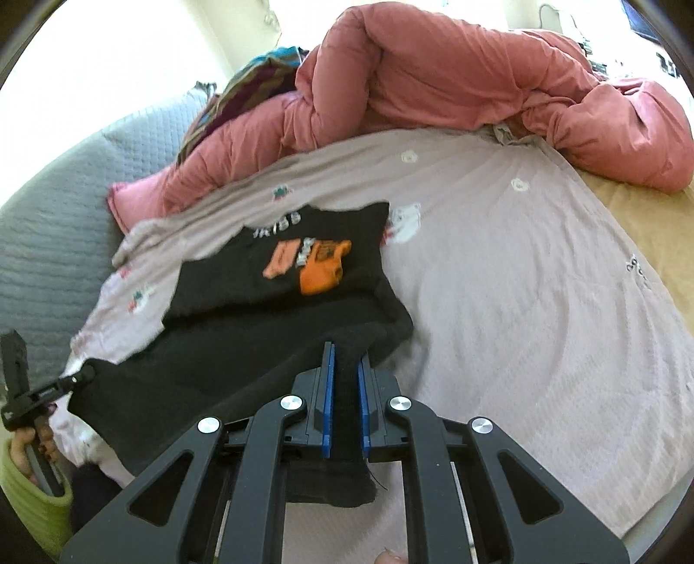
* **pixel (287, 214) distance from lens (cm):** 45.8
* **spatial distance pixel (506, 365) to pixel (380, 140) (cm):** 54.0
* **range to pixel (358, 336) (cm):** 12.2
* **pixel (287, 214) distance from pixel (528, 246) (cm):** 38.4
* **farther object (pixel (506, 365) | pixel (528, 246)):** pixel (528, 246)
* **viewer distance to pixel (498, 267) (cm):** 25.2
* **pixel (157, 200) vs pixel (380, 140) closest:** pixel (380, 140)
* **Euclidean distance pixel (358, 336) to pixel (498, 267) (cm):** 20.9
